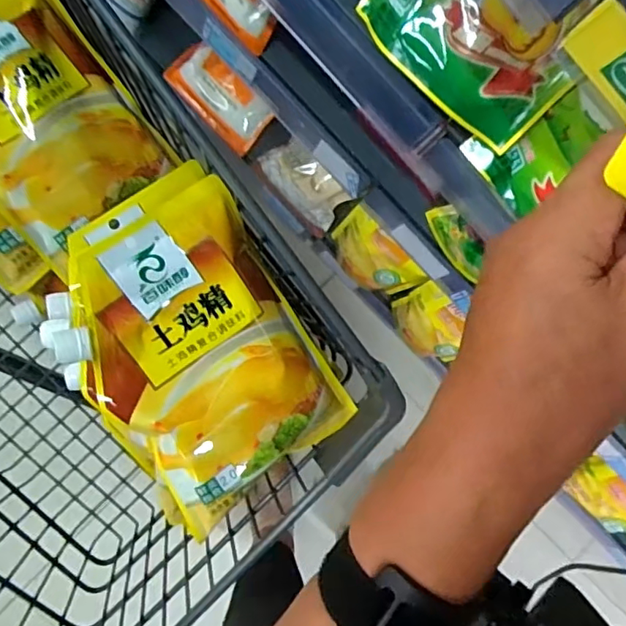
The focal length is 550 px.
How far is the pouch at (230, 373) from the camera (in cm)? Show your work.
Edges: (106, 212), (267, 469)
Actual size ≈ 21.3 cm
Size in the image = sqrt((267 - 106)^2 + (469 - 212)^2) = 303 px
Depth = focal length * actual size / size in the image = 550 * 21.3 / 303 = 38.7 cm
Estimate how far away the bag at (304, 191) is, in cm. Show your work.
Edges: (258, 157), (327, 230)
Actual size ≈ 15.9 cm
Size in the image = sqrt((327 - 258)^2 + (230 - 157)^2) = 100 px
Depth = focal length * actual size / size in the image = 550 * 15.9 / 100 = 87.5 cm
